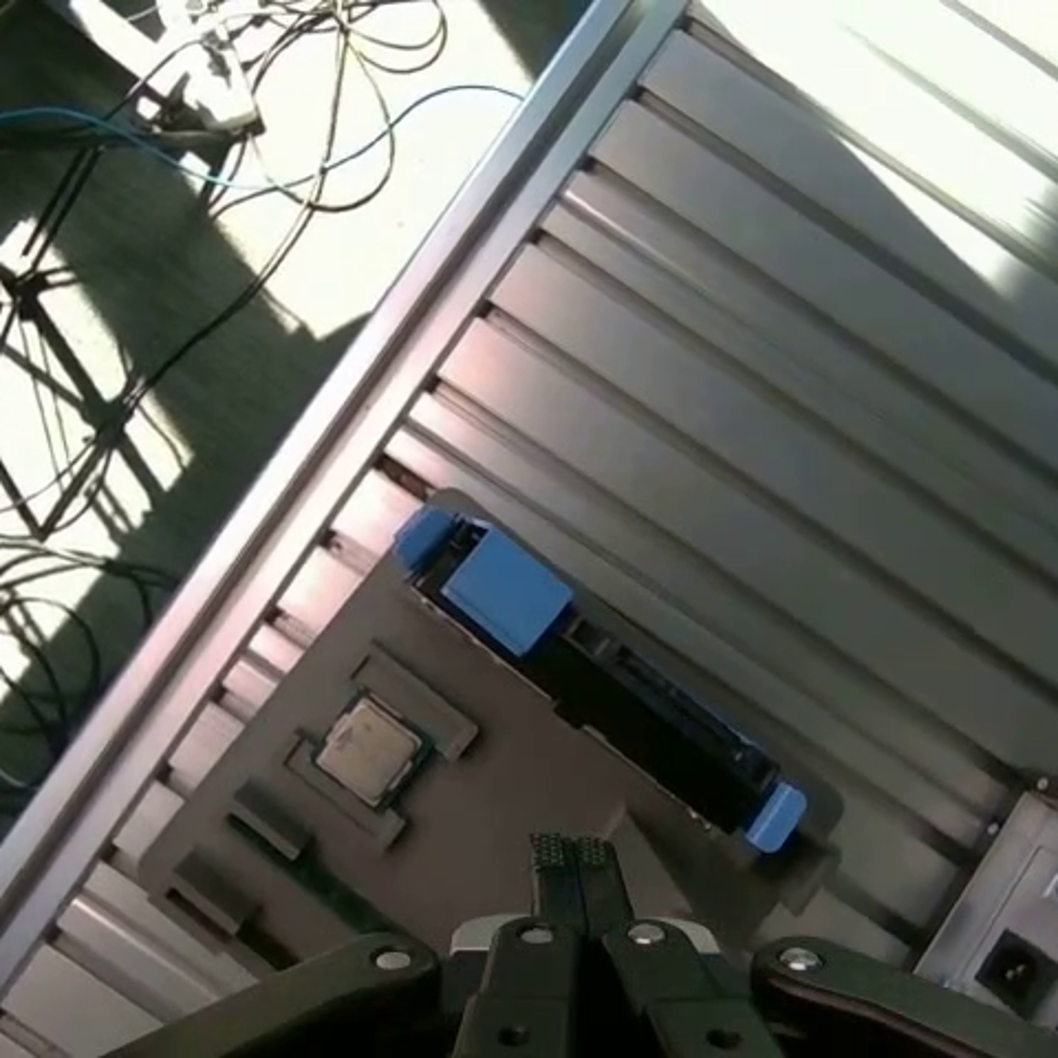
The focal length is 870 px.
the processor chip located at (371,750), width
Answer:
~0.033 metres
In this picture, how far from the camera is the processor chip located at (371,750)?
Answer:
~0.346 metres
